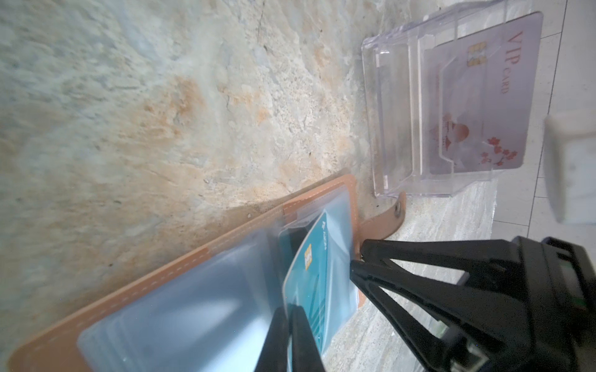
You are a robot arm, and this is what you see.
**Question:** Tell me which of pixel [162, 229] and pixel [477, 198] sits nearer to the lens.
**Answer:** Pixel [162, 229]

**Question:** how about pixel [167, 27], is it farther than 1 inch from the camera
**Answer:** Yes

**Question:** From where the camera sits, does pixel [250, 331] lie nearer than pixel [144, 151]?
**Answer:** No

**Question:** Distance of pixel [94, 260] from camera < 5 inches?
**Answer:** Yes

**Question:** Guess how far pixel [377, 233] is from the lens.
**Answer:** 6.6 inches

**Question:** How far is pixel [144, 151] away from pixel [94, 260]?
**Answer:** 1.5 inches

